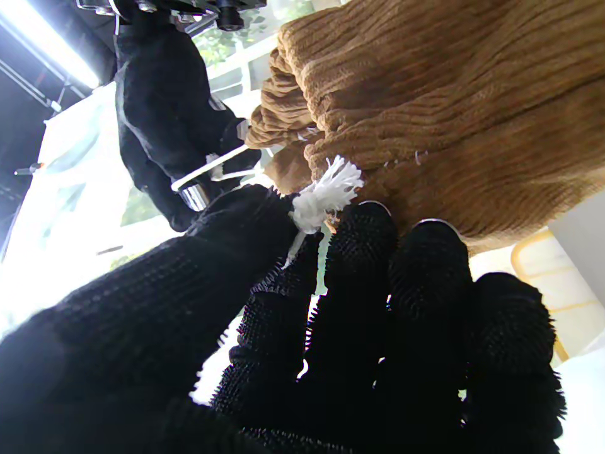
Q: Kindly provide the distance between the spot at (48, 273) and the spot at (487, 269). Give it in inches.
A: 33.7
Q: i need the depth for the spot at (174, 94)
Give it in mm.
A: 220
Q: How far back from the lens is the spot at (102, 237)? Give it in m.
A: 0.755
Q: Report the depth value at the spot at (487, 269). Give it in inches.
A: 18.6
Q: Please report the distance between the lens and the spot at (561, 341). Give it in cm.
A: 40.2
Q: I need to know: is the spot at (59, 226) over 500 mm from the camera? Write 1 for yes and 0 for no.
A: 1
